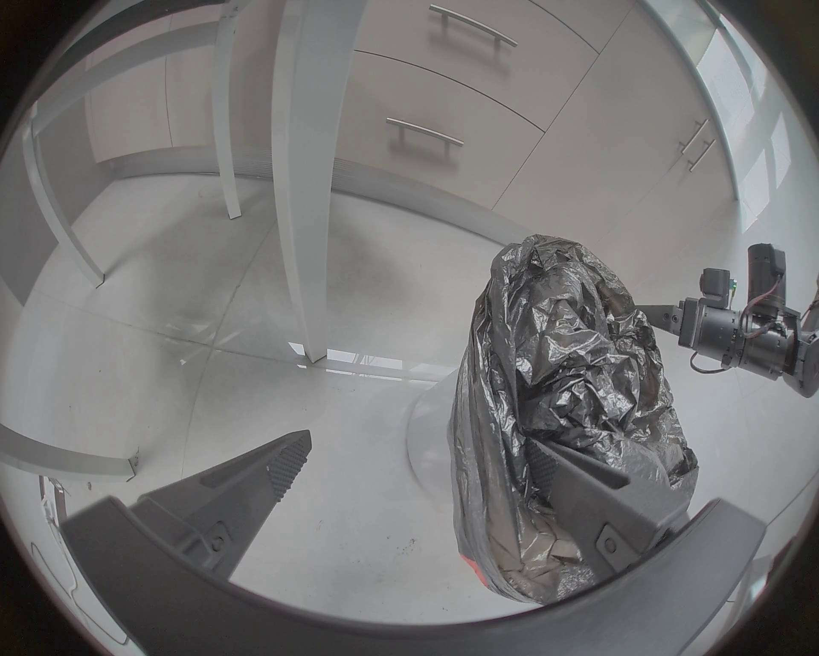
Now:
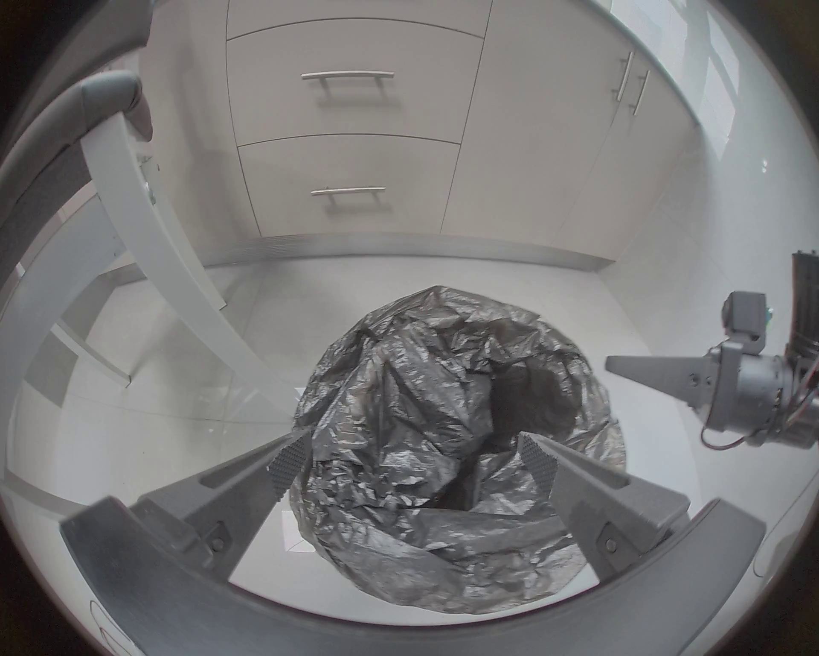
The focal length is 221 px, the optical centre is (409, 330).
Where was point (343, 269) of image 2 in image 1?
[381, 215]
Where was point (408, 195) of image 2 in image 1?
[479, 160]
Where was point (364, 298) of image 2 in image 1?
[402, 250]
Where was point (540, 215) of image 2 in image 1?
[584, 226]
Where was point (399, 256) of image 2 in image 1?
[439, 221]
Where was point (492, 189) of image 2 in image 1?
[555, 185]
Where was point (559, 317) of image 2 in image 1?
hidden
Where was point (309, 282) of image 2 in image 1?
[342, 216]
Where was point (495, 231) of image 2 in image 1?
[540, 226]
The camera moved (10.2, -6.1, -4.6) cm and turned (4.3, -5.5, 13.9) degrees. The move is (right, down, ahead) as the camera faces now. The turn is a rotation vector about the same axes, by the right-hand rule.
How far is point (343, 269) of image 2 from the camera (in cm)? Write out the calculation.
Same point in image 1: (381, 215)
Lens distortion: too large to triangulate
Depth by eye ≈ 59.1 cm
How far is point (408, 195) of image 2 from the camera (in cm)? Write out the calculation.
Same point in image 1: (479, 160)
Lens distortion: too large to triangulate
Depth by eye ≈ 45.1 cm
